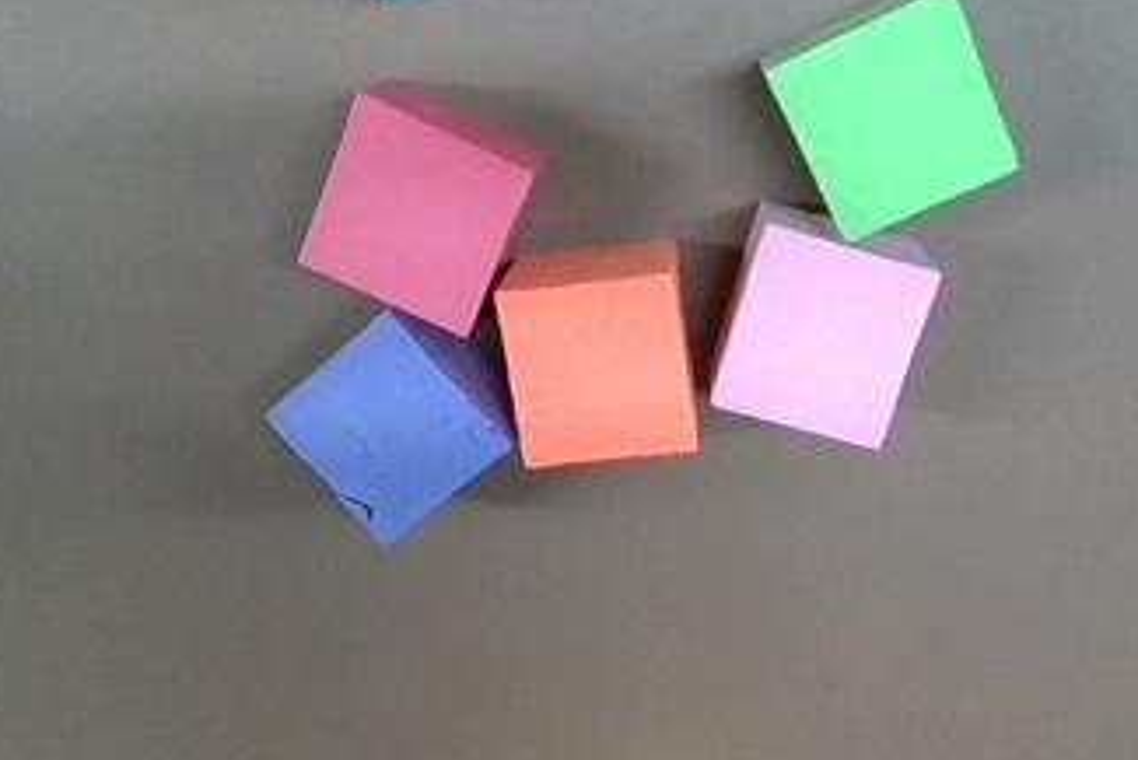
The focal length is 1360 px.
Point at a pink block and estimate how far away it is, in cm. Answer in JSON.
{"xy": [425, 190], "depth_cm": 42.7}
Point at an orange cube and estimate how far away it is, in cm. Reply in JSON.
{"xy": [590, 316], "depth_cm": 44.0}
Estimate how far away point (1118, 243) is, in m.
0.480
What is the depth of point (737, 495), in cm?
52.4
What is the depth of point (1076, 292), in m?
0.487
